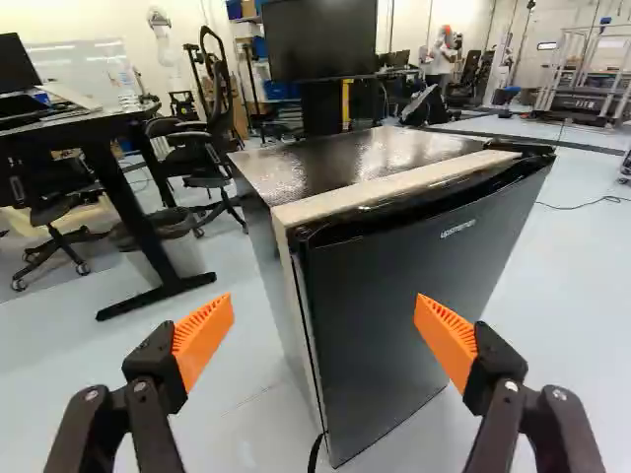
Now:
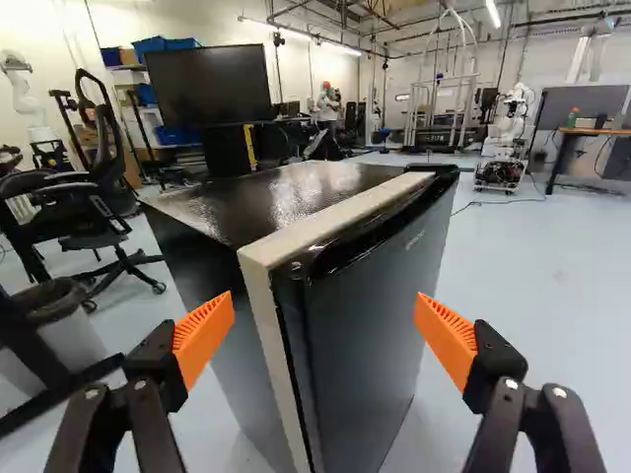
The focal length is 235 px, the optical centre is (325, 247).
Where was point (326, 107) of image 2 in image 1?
[440, 58]
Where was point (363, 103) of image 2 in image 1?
[491, 53]
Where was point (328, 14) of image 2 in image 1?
out of view
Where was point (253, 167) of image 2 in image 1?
[345, 126]
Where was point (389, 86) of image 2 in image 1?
[532, 30]
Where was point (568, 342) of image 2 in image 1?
out of view
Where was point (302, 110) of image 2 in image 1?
[411, 61]
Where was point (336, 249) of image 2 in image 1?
[346, 224]
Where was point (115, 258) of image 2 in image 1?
[220, 198]
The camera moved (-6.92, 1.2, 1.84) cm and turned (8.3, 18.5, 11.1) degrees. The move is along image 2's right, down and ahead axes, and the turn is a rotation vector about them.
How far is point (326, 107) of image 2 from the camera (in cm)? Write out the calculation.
Match in image 1: (440, 58)
Lens distortion: small
With the camera's turn undone = (440, 58) rotated by (-8.3, -18.5, -11.1) degrees = (322, 110)
Disparity in x = 322 − 326 = -4 px, too small to triangulate
Estimated depth ≈ 557.5 cm
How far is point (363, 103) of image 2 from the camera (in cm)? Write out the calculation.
Match in image 1: (491, 53)
Lens distortion: too large to triangulate
Estimated depth ≈ 772.5 cm
